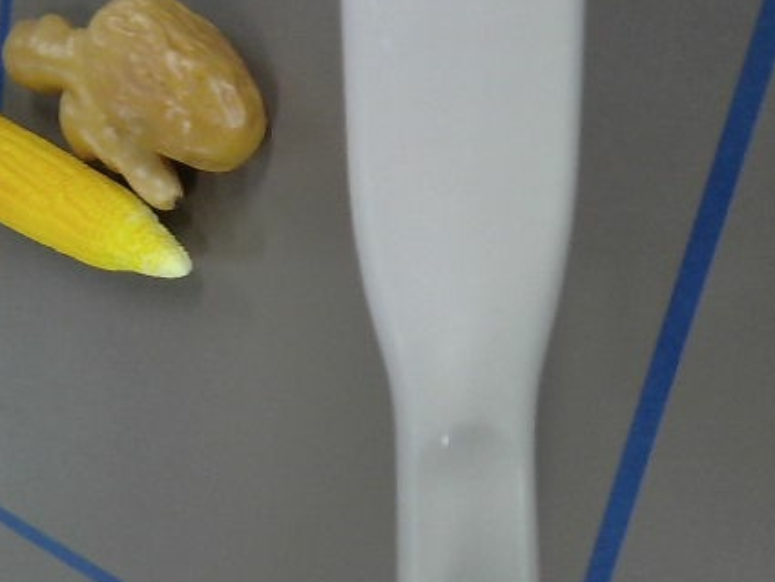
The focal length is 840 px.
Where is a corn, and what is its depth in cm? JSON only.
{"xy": [2, 170], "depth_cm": 42.2}
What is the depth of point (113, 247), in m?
0.403
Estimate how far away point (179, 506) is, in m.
0.449
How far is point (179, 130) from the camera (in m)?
0.363
